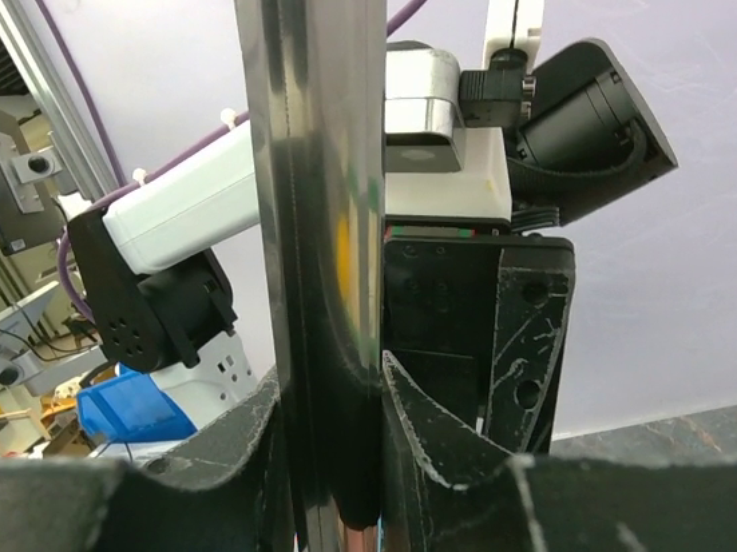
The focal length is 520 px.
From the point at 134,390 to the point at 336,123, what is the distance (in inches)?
36.68

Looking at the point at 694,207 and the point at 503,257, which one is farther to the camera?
the point at 694,207

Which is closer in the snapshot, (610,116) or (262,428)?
(262,428)

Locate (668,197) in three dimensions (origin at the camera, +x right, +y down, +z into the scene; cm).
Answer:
(34.1, -9.0, 60.8)

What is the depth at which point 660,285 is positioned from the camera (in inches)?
25.38

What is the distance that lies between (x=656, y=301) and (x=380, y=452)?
64.5 cm

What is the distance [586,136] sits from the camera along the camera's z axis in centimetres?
21.8

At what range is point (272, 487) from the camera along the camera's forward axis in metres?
0.085

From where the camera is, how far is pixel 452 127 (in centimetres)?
14.7

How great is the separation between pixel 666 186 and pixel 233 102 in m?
0.531

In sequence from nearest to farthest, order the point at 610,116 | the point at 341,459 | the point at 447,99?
the point at 341,459, the point at 447,99, the point at 610,116

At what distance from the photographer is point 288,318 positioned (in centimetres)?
9.1

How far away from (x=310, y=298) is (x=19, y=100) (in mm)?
4975

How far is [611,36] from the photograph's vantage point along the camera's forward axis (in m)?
0.563

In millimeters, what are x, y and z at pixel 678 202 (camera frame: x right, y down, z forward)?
(353, -84, 608)

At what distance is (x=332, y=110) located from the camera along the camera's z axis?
0.075 meters

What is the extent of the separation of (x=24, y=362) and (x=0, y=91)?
4.308 meters

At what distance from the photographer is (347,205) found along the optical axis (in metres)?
0.082

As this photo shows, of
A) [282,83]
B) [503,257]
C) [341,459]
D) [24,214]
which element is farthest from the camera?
[24,214]

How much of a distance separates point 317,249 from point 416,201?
104mm

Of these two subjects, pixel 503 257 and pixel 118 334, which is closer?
pixel 503 257

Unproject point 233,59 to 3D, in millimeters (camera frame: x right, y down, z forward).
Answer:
(-170, -272, 653)

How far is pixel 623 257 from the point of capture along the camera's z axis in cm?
64.1
